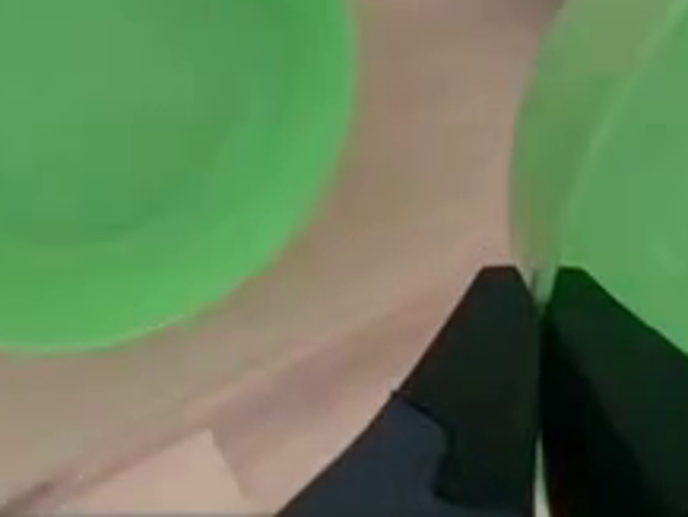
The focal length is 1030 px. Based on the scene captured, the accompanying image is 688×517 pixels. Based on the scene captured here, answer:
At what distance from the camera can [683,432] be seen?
68mm

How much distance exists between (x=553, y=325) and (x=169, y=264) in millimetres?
152

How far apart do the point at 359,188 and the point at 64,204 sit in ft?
0.236

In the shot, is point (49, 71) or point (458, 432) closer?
point (458, 432)

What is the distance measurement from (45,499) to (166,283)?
0.226 ft

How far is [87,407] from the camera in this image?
10.05 inches

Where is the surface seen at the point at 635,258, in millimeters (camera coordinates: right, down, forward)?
(41, 0, 142)

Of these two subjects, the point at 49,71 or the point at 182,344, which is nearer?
the point at 49,71

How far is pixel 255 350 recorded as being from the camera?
0.864 ft

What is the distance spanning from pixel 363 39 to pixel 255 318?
0.248ft

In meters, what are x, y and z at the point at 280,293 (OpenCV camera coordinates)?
(-0.015, 0.008, 0.263)

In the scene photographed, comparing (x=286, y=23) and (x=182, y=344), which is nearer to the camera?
(x=286, y=23)

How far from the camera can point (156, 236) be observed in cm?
24.0

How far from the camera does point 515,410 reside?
0.240 ft

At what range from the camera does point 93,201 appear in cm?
24.1

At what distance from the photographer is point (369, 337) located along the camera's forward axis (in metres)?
0.269

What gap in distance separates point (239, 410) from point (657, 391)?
0.647 feet

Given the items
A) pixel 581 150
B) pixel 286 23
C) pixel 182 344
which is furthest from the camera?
pixel 182 344

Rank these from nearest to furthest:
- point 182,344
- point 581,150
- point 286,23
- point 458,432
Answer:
point 458,432, point 581,150, point 286,23, point 182,344

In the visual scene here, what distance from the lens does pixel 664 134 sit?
0.440 feet

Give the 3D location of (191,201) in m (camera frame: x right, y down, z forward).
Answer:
(-0.035, -0.014, 0.244)

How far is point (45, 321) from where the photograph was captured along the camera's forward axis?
0.694 ft

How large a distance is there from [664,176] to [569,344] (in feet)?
0.205
